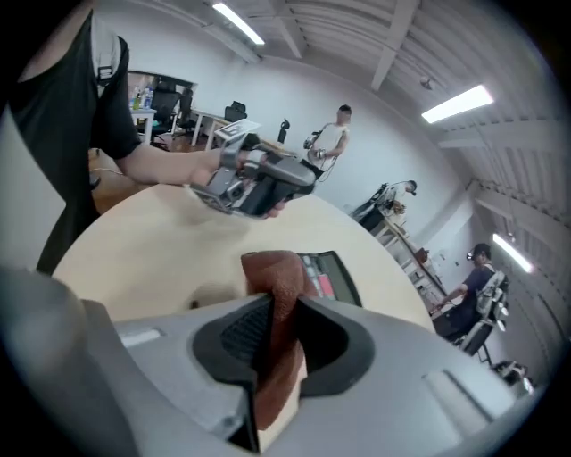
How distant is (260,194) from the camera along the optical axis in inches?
8.85

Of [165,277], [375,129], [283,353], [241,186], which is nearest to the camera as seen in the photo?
[283,353]

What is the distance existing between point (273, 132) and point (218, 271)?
11.696 ft

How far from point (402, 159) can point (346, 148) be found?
4.000 ft

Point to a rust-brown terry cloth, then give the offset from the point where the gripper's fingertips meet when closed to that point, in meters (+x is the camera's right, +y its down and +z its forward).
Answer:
(273, 280), offset (-0.003, -0.012, -0.005)

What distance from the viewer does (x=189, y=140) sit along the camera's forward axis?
8.262ft

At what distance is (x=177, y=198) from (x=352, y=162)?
122.49 inches

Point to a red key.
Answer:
(326,283)

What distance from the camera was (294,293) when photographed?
98 millimetres

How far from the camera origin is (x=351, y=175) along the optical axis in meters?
2.63

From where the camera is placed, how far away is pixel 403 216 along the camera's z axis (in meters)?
2.46

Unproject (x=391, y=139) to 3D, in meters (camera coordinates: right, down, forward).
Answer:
(2.111, -1.800, 2.008)

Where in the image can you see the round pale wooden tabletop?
[134, 250]

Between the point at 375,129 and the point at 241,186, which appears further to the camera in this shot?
the point at 375,129

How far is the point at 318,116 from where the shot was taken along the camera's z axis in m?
2.34

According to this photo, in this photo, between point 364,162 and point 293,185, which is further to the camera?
point 364,162

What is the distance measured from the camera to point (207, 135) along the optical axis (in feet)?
10.10

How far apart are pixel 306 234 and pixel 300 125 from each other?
3198 millimetres

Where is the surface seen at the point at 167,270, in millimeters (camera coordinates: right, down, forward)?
(-158, 56, 139)

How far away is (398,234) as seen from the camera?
1.74 m
